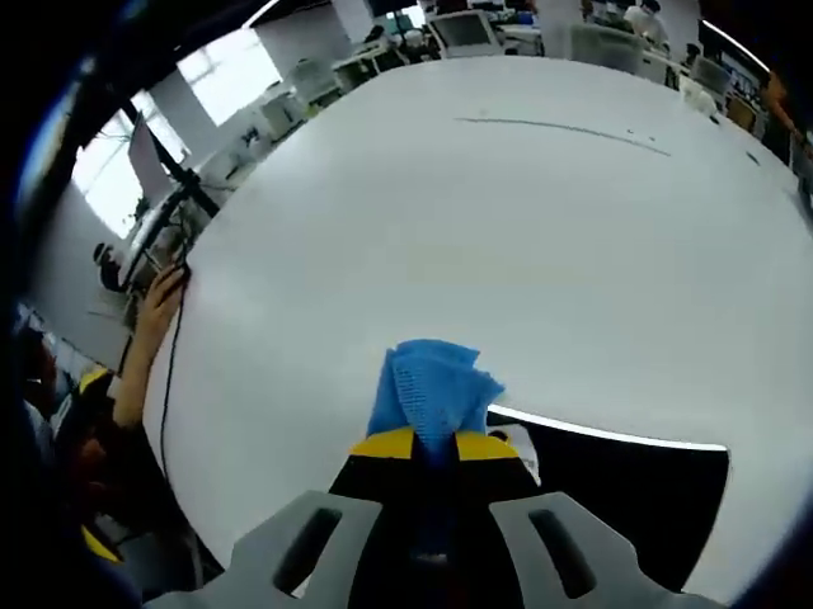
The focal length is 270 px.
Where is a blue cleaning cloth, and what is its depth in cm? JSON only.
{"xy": [433, 392], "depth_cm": 10.5}
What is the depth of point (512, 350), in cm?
14.3
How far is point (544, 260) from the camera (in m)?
0.16
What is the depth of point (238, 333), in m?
0.21
